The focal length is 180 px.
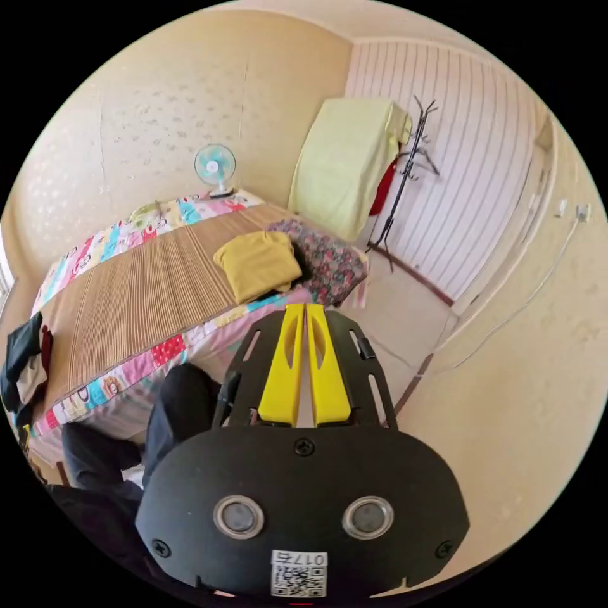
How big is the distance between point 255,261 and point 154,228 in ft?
3.297

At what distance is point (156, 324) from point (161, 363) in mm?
150

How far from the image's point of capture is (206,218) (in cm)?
98.8

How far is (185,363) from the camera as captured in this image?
1.461 feet

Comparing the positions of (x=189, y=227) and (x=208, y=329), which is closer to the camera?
(x=208, y=329)

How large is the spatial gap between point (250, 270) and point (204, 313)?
0.216 metres

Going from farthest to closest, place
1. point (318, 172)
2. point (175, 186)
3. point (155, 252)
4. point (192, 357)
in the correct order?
point (318, 172) > point (175, 186) > point (155, 252) > point (192, 357)

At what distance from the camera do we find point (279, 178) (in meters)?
1.741

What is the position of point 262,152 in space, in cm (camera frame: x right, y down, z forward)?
(-44.2, -164.1, 138.7)

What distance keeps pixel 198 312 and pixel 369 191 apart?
1.783 meters

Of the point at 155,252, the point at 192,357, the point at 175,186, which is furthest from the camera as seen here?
the point at 175,186

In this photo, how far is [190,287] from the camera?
603 millimetres

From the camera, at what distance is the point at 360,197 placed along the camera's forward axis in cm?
145.1

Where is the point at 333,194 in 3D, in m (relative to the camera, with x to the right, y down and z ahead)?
(0.301, -1.190, 1.585)

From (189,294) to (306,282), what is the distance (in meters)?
0.451

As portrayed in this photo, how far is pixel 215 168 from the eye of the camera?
105.6 centimetres

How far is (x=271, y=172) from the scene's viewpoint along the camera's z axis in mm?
1628

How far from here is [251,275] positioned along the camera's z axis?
1.838ft

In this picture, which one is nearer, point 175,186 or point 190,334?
point 190,334

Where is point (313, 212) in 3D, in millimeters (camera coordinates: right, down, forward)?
(105, -1149, 1913)

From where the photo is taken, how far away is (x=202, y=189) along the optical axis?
1.310 meters

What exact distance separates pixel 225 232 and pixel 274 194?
4.552 feet

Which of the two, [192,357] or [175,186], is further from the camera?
[175,186]
